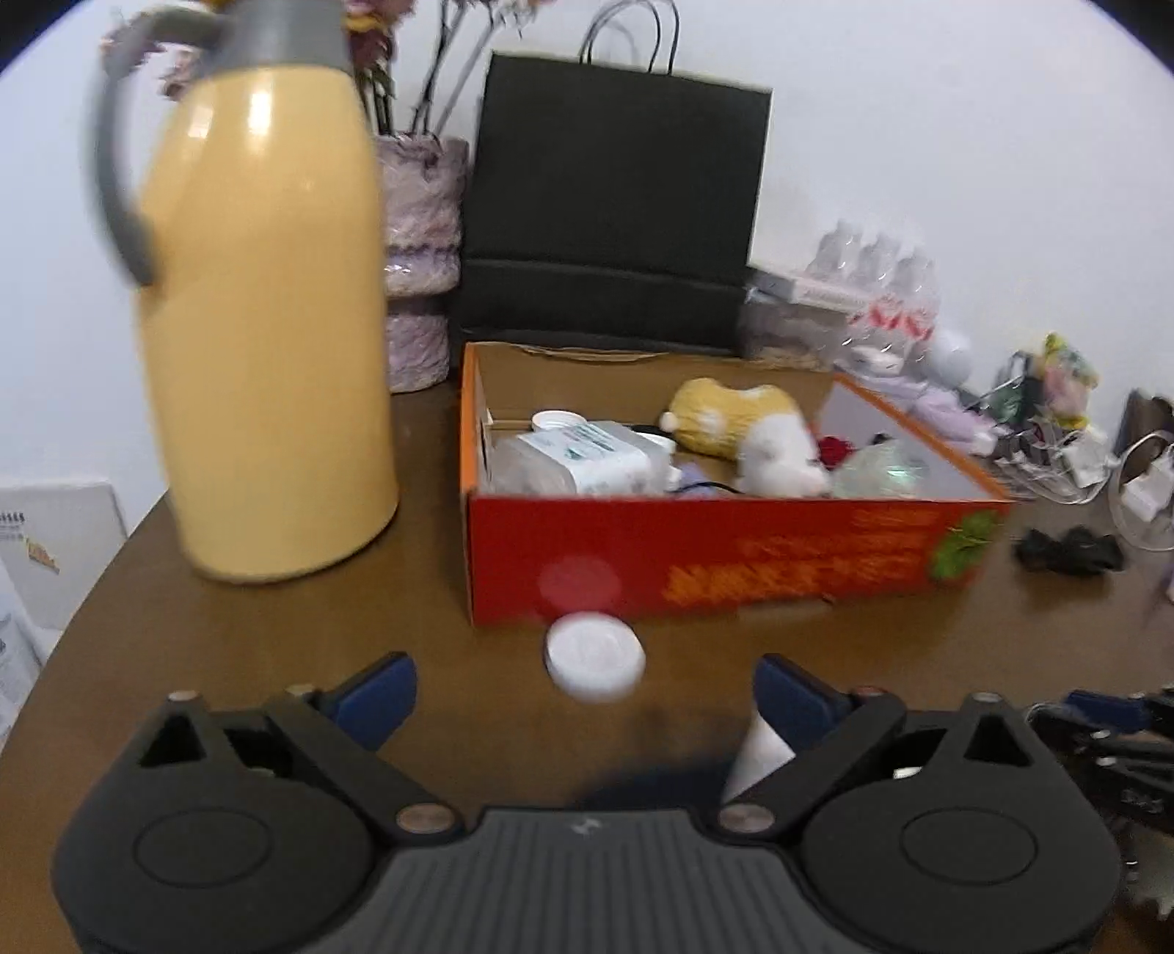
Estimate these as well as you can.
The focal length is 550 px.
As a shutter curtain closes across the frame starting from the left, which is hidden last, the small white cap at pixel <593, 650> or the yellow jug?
the small white cap
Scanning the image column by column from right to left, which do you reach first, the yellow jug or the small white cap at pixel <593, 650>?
the small white cap
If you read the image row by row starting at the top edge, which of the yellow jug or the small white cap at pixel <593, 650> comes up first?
the yellow jug
